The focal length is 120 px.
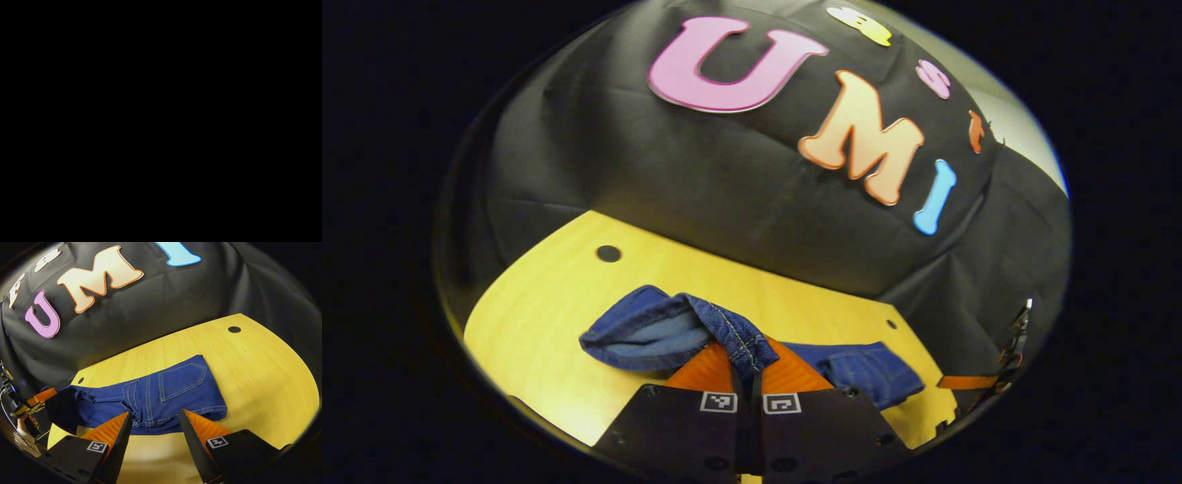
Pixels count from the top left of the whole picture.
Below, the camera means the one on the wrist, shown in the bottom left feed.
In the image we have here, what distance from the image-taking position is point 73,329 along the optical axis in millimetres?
484

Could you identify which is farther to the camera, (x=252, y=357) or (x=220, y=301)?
(x=220, y=301)

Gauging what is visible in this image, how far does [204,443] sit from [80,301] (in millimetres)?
668

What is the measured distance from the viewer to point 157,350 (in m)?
0.52

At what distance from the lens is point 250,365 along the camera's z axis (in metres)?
0.27

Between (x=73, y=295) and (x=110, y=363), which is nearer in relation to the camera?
(x=73, y=295)

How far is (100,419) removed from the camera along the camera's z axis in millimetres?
306

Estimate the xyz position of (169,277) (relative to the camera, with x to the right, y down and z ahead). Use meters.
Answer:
(0.043, -0.401, 0.366)

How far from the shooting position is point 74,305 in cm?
39.7

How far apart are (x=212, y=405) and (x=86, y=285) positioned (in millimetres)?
677

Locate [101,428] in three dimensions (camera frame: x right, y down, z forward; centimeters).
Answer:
(-5.9, 7.6, 9.1)

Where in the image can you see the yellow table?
(268, 374)

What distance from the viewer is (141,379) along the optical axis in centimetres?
35.7

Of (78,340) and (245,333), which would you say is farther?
(78,340)

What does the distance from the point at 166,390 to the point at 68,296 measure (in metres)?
0.65

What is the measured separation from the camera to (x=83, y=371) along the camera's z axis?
0.68m

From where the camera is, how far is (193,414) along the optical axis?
0.13 meters

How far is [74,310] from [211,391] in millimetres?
675
